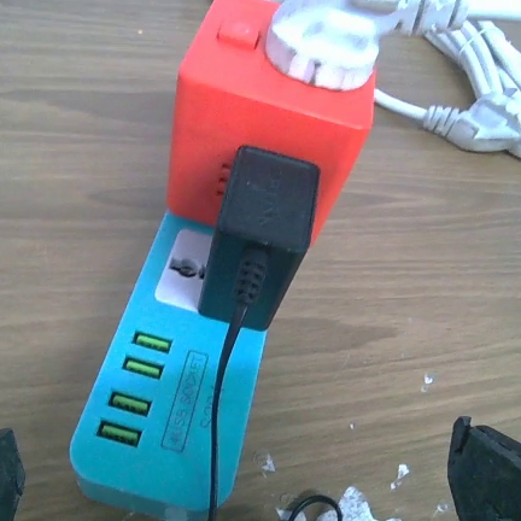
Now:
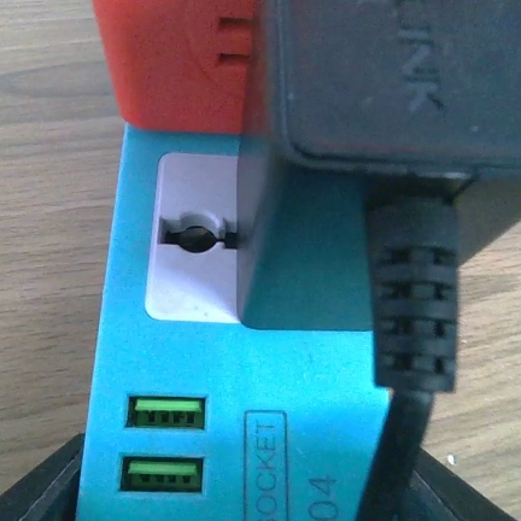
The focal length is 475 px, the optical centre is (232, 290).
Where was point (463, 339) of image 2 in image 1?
[364, 361]
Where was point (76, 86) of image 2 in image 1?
[144, 201]
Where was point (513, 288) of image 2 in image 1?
[396, 335]
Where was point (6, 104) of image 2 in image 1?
[103, 208]
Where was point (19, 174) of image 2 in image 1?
[109, 247]
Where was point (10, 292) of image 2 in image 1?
[101, 312]
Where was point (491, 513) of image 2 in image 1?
on the gripper
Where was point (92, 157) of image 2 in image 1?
[151, 242]
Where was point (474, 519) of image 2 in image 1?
on the gripper
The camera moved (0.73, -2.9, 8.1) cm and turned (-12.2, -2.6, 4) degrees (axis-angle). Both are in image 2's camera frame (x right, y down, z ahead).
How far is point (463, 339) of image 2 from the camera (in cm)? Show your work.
In image 1: (364, 361)
Lens distortion: small
Without the rotation = (364, 361) rotated by (12.2, 2.6, -4) degrees = (388, 249)
Disparity in y = 249 - 339 = -90 px
Pixels from centre = 249 - 290 = -41 px
Depth = (focal length × move down - pixels from centre × move ahead) / disparity = (475 × (-2.9) - (-41) × 8.1) / (-90) = (-1377.5 - (-332.1)) / (-90) = -1045.4 / (-90) = 11.6 cm
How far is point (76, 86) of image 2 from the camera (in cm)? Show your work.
In image 1: (144, 201)
Lens distortion: small
Without the rotation = (144, 201) rotated by (12.2, 2.6, -4) degrees = (151, 98)
Disparity in x = 151 - 76 = 75 px
Pixels from centre = 151 - 232 = -81 px
Depth = (focal length × move right - pixels from centre × move ahead) / disparity = (475 × 0.73 - (-81) × 8.1) / 75 = (346.75 - (-656.1)) / 75 = 1002.85 / 75 = 13.4 cm
